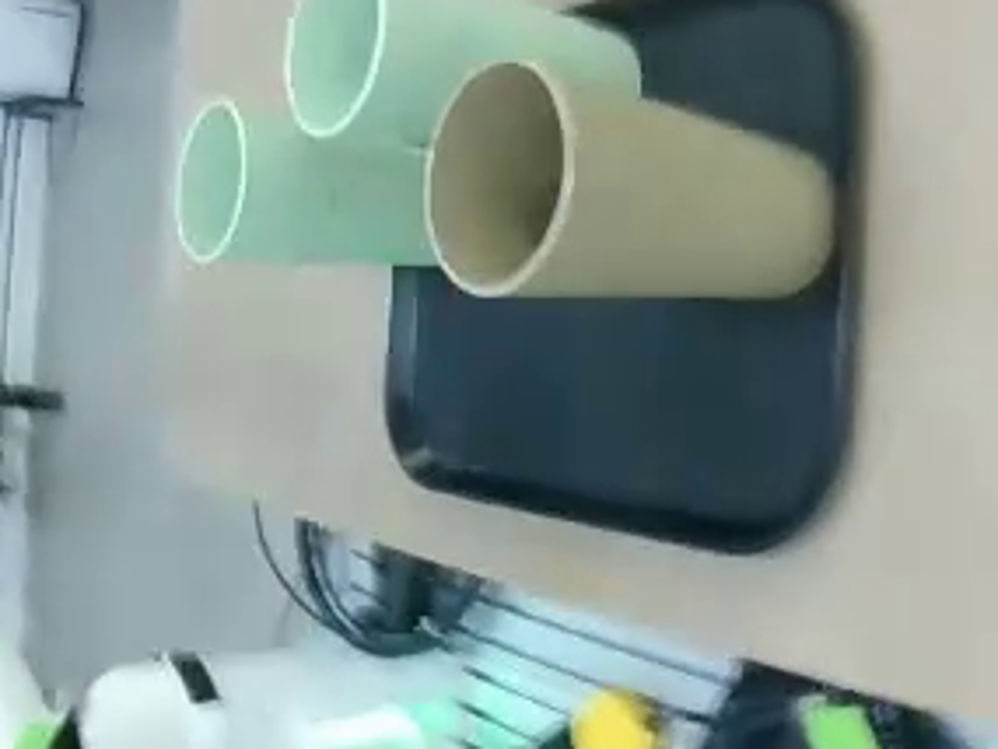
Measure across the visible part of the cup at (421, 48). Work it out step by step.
Physical span ≈ 17.0 cm
Endpoints: (288, 39), (637, 65)
Span in the image = √((637 - 288)² + (65 - 39)²) = 350 px
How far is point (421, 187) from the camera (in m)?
0.689
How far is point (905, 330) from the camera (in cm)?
48.3
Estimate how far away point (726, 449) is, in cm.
55.8
